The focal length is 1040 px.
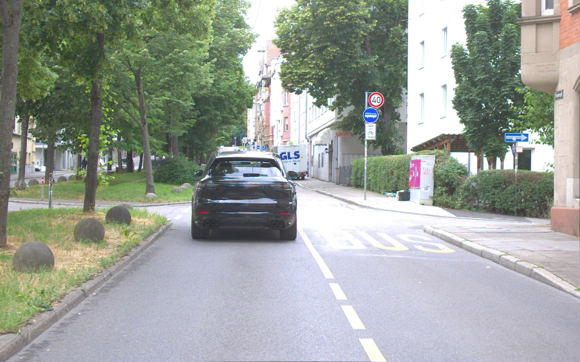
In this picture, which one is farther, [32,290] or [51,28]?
[51,28]

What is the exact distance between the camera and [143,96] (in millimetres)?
40702

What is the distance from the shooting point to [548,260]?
1589 centimetres

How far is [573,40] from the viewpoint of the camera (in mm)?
21574

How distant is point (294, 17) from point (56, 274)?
5061 cm

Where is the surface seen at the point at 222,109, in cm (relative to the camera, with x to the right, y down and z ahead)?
(-420, -435, 6637)

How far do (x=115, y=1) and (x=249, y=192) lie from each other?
4.52 meters

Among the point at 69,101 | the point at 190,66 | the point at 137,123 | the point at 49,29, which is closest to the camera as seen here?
the point at 49,29

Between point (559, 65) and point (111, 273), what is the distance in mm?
12498

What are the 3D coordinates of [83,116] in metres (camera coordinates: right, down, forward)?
(-8.91, -2.64, 45.08)

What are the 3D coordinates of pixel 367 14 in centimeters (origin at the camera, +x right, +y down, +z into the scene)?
(446, -908, 5783)

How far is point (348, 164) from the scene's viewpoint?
225 feet

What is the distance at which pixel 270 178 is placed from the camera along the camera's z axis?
1837 centimetres

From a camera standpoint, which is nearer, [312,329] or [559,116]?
[312,329]

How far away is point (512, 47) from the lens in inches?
1420

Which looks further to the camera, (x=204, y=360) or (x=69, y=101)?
(x=69, y=101)

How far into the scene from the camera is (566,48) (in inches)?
863

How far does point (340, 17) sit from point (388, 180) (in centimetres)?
1256

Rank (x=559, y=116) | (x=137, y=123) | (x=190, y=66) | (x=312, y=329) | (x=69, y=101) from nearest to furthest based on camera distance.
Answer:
(x=312, y=329), (x=559, y=116), (x=190, y=66), (x=69, y=101), (x=137, y=123)

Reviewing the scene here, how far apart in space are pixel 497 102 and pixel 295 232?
19250 millimetres

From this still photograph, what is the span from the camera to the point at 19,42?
14.1 meters

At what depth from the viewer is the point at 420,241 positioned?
20.5 m

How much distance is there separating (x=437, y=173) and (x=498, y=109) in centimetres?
320
